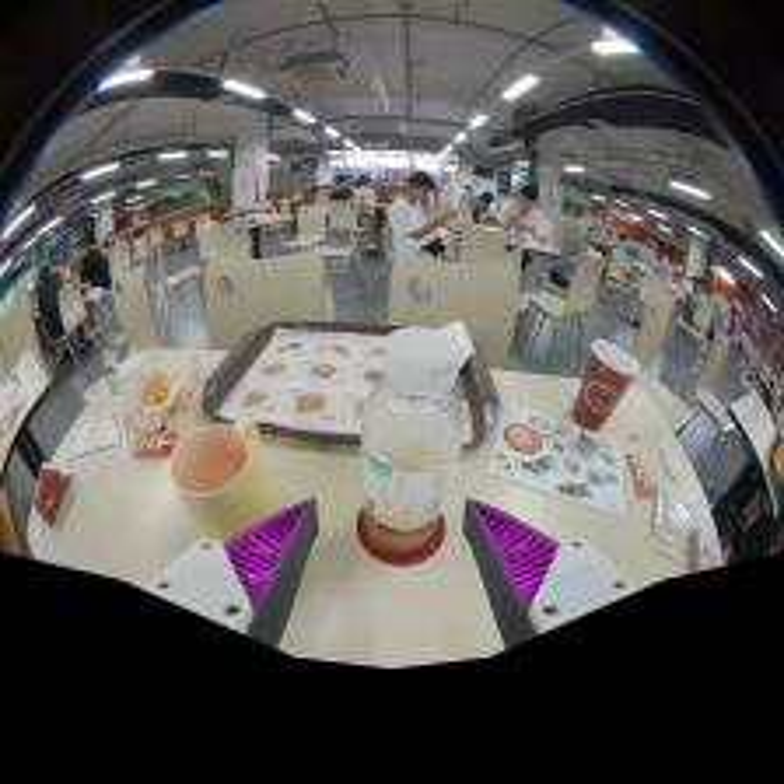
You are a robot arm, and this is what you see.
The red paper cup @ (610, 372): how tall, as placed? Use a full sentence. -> As it sits, the red paper cup @ (610, 372) is 12cm tall.
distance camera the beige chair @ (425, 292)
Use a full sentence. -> The distance from the camera to the beige chair @ (425, 292) is 71cm.
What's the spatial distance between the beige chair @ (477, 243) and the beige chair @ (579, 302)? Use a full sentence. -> distance from the beige chair @ (477, 243) to the beige chair @ (579, 302) is roughly 76cm
